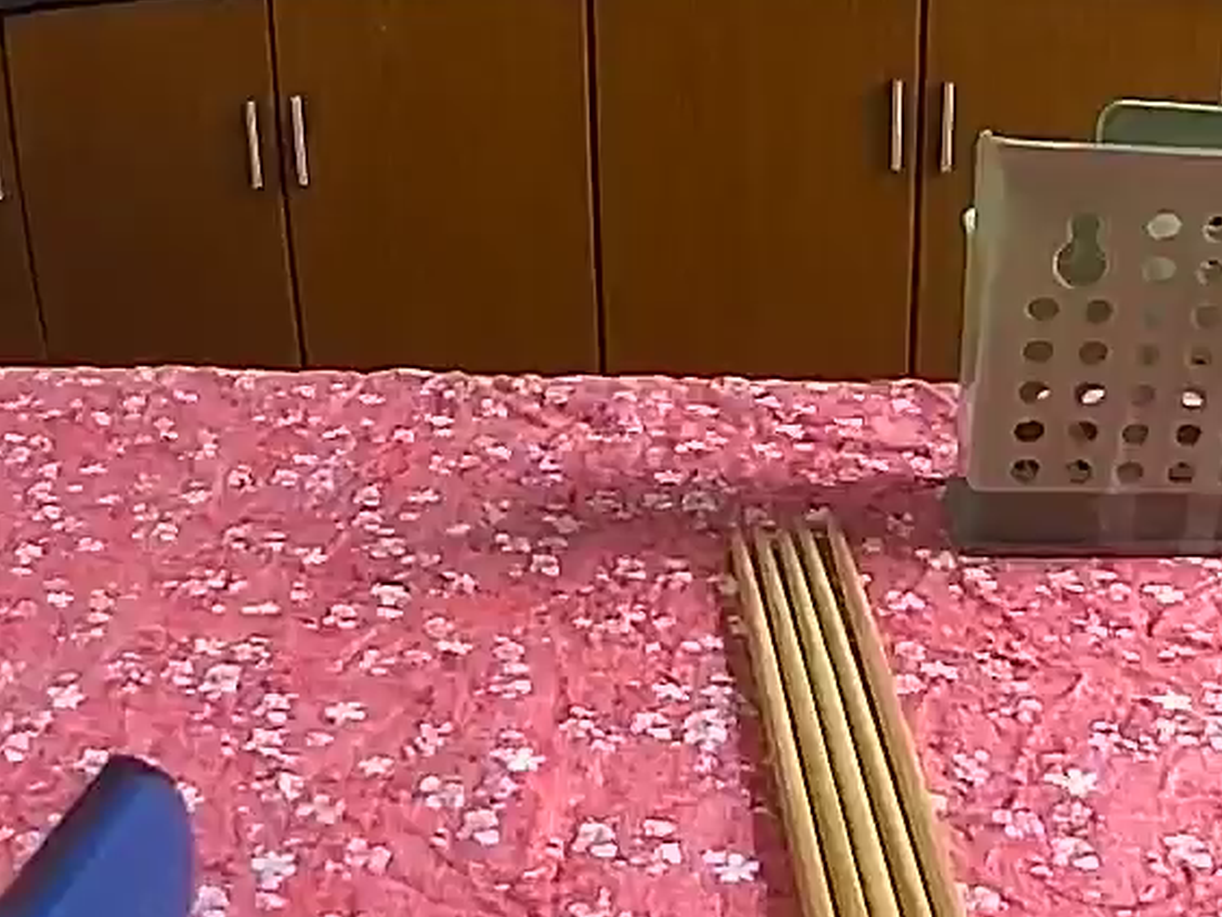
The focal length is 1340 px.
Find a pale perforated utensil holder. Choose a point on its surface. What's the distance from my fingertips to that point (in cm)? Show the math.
Where the fingertips would meet: pixel (750, 749), depth ≈ 13.1 cm
Pale perforated utensil holder: pixel (1151, 339), depth ≈ 41.9 cm
Ahead = object depth - fingertip depth = 41.9 - 13.1 = 28.8 cm
Right of the fingertips ≈ 12.9 cm
Down from the fingertips ≈ -5.5 cm
Distance = √(ahead² + right² + down²) = √(28.8² + 12.9² + (-5.5)²) = 32.0 cm
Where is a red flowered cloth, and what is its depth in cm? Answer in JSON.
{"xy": [371, 720], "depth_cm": 36.0}
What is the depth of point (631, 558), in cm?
45.2
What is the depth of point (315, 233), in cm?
157.8
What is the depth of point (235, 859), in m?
0.305
